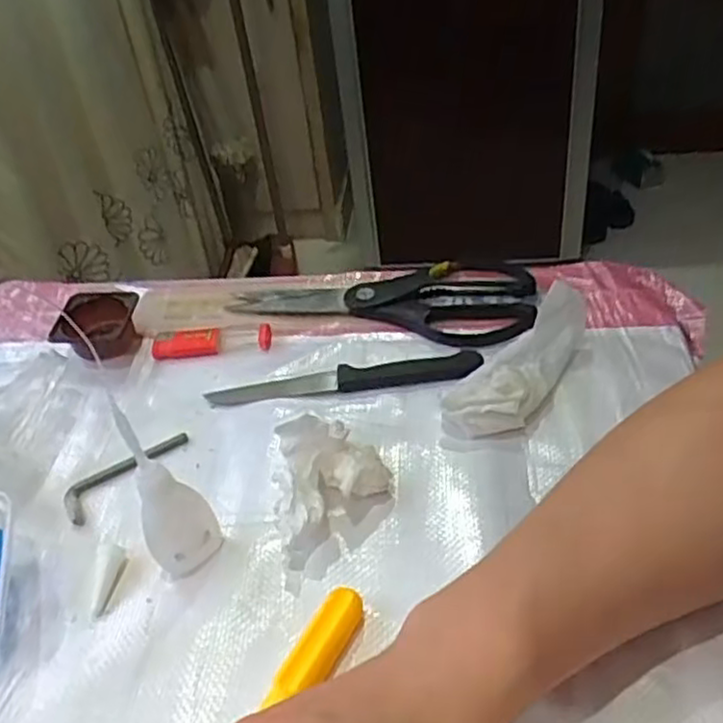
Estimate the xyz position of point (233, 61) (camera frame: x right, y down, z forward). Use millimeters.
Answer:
(-319, -748, 1821)

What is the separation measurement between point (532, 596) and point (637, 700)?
0.075 metres

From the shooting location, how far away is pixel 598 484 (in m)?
0.317

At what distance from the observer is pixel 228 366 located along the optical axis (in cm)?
50.4

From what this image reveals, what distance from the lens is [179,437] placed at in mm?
456

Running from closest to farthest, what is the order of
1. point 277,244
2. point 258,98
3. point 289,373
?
point 289,373, point 258,98, point 277,244

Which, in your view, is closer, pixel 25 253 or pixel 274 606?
pixel 274 606

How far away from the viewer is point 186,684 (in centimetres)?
33.2

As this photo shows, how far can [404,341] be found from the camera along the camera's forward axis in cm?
51.1

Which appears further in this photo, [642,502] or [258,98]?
[258,98]

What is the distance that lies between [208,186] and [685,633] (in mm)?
1758

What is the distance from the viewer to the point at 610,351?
1.592 feet

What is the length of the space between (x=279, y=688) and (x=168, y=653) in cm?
6.4

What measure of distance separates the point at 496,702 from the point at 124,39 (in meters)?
1.469

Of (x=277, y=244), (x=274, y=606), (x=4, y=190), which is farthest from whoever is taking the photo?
(x=277, y=244)

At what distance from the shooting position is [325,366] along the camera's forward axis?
498 mm

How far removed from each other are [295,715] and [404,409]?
9.73 inches

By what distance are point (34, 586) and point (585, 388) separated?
0.337 m

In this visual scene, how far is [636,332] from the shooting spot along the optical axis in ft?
1.648

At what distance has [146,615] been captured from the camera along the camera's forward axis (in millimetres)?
361

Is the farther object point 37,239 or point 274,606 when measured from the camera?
point 37,239

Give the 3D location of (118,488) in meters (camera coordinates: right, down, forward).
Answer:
(-0.139, 0.073, 0.420)

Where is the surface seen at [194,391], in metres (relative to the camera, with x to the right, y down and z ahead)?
(-0.111, 0.020, 0.488)
